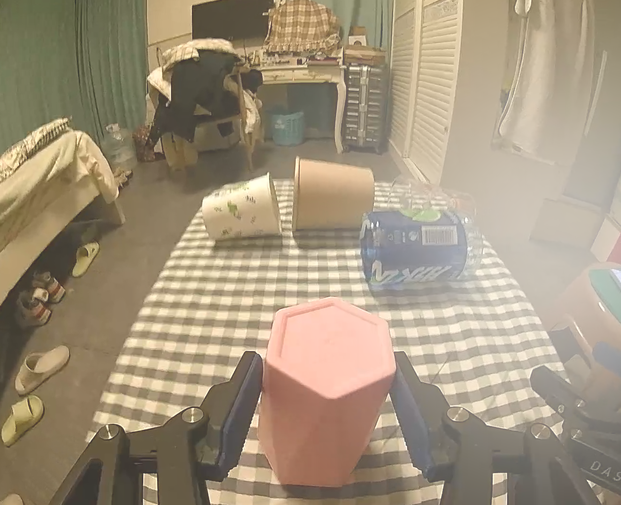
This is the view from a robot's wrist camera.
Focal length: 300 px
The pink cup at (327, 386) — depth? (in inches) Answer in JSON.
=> {"answer_in": 3.7}
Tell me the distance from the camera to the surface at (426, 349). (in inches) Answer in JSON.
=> {"answer_in": 8.5}
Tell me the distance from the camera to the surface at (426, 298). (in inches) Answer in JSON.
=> {"answer_in": 10.3}
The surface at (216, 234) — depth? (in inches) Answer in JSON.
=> {"answer_in": 12.8}
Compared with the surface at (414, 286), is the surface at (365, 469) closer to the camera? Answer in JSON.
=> {"answer": true}
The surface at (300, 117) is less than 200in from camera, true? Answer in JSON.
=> {"answer": true}
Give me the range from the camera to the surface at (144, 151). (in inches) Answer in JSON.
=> {"answer_in": 91.3}
